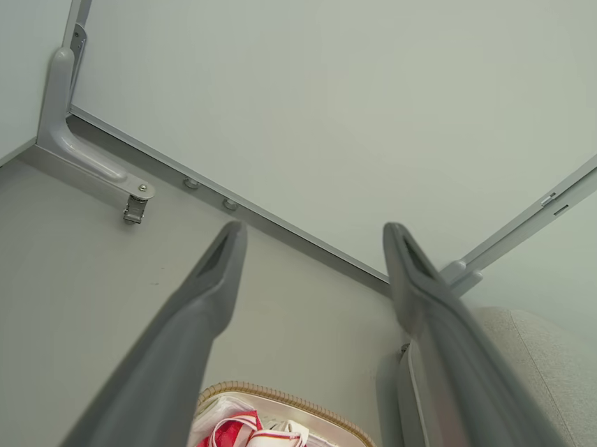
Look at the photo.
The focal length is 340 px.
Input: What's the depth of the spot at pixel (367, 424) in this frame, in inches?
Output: Close to 27 in.
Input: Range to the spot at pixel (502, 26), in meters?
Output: Around 0.58 m.
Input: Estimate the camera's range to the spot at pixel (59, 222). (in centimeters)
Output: About 63 cm from the camera.
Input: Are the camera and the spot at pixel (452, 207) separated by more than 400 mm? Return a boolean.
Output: True
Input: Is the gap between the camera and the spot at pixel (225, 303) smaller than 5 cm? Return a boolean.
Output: False
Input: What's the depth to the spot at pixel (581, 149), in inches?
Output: I'd say 27 in.
